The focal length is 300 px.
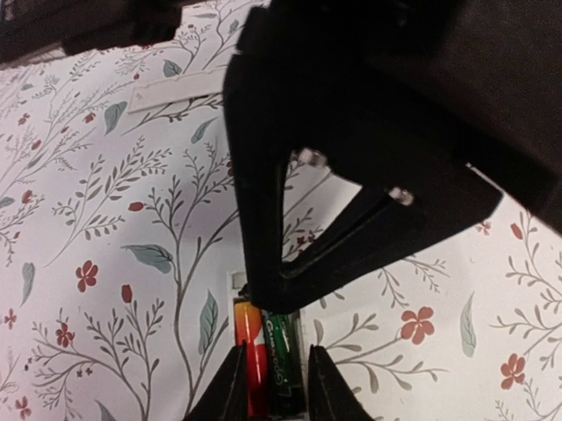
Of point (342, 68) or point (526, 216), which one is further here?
point (526, 216)

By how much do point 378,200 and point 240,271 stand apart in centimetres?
7.6

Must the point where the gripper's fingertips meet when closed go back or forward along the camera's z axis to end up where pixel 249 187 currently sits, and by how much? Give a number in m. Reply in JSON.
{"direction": "back", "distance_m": 0.030}

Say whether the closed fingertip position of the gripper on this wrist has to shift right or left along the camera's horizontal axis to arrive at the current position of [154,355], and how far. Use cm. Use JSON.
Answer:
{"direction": "left", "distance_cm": 5.7}

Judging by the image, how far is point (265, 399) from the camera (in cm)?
8.9

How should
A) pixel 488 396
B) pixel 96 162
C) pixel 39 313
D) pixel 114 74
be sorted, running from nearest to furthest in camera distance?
pixel 488 396 < pixel 39 313 < pixel 96 162 < pixel 114 74

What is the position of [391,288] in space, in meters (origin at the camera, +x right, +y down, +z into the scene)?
(0.052, 0.038, 0.129)

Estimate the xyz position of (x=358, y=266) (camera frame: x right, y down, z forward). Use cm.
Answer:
(2.2, 1.7, 8.1)

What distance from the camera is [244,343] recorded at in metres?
0.10

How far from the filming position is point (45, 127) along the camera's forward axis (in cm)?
19.7

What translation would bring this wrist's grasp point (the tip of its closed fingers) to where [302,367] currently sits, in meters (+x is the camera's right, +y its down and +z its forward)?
(0.008, 0.005, 0.001)

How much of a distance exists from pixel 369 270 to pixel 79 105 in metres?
0.25

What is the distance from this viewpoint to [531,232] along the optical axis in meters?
0.14

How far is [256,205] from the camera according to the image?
0.224 feet

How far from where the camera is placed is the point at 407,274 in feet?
0.43

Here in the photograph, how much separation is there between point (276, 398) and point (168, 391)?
0.180 ft

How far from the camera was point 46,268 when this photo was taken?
13.8 centimetres

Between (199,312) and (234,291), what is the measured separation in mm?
19

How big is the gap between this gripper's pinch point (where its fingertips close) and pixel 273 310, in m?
0.02

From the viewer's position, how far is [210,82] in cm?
20.2

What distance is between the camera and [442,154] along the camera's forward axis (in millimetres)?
51

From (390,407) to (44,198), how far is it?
235mm

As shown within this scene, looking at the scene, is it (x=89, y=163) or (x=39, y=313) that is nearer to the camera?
(x=39, y=313)

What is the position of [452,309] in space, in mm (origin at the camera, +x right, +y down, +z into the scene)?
(83, 49, 121)

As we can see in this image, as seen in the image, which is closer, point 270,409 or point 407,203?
point 407,203

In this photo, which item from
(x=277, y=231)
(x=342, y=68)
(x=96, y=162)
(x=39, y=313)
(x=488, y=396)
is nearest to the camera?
(x=342, y=68)

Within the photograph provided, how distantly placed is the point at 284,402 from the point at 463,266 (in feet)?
0.35
